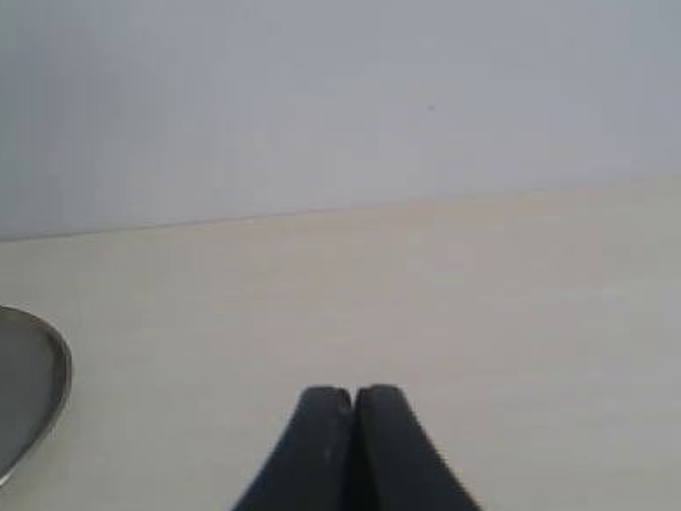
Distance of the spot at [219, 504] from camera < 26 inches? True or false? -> True
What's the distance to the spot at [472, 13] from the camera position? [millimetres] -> 631 millimetres
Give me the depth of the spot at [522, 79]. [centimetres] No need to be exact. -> 66 centimetres
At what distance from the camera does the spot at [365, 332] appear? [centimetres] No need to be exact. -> 55 centimetres
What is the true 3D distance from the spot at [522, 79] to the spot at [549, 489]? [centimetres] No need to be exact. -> 35 centimetres
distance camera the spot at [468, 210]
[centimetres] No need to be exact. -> 69 centimetres
